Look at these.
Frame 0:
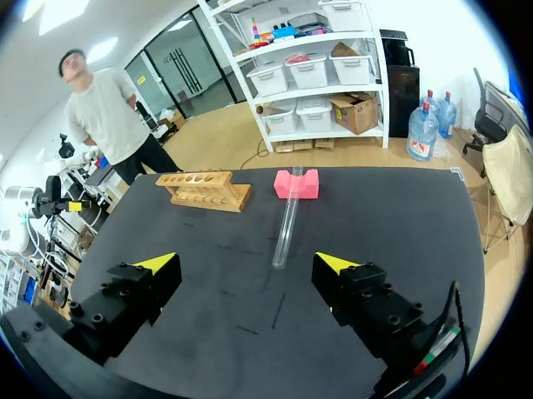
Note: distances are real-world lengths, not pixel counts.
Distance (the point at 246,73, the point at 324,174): 329.0 cm
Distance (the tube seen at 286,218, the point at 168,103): 477.3 cm
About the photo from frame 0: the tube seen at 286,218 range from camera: 32.6 cm
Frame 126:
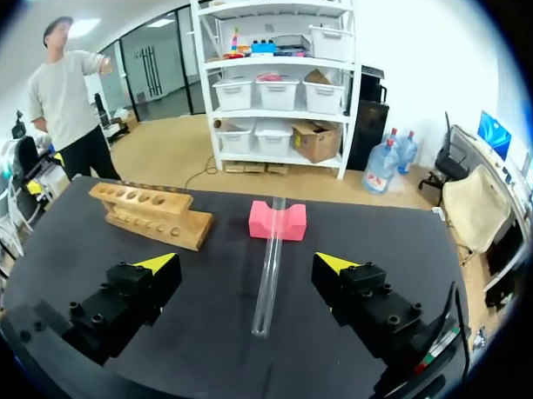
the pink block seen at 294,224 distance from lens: 25.2 cm
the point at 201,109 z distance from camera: 303.6 cm
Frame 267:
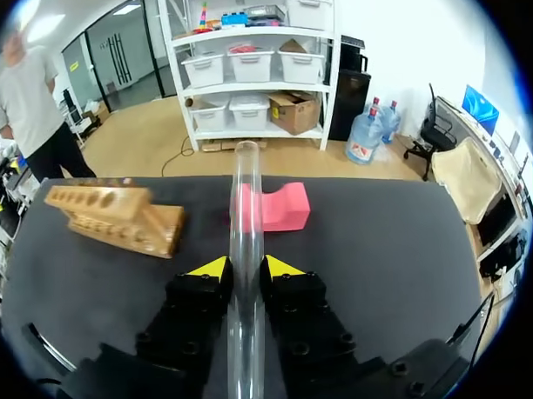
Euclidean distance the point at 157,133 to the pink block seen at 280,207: 222.0 cm
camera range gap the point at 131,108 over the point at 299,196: 231.5 cm
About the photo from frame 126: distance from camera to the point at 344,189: 147.3 cm
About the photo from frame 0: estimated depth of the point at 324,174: 37.7 cm
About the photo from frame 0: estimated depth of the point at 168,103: 364.7 cm
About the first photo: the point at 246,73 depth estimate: 275.3 cm
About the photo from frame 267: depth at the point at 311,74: 100.3 cm
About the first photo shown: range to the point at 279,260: 28.8 cm
